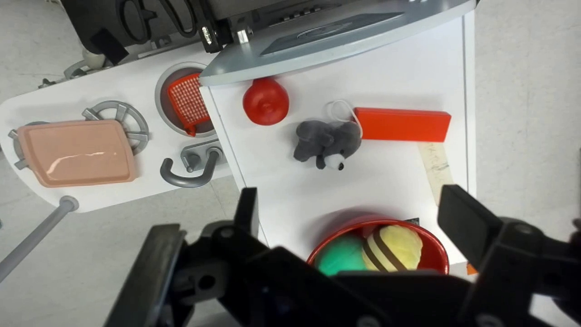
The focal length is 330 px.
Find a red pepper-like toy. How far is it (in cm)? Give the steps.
Pixel: (267, 102)
Edge pixels: (250, 120), (281, 85)
Apparent size = sqrt((281 - 250)^2 + (120 - 85)^2) = 47 px
Real size ≈ 3.9 cm
Distance = focal length * real size / apparent size = 330 * 3.9 / 47 = 27.4 cm
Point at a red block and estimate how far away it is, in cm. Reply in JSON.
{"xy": [404, 125], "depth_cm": 32.5}
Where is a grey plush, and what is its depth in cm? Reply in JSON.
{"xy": [327, 140], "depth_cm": 30.3}
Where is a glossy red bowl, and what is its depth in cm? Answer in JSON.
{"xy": [432, 254], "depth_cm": 36.3}
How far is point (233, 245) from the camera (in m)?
0.11
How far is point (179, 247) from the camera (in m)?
0.10
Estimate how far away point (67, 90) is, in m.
0.68
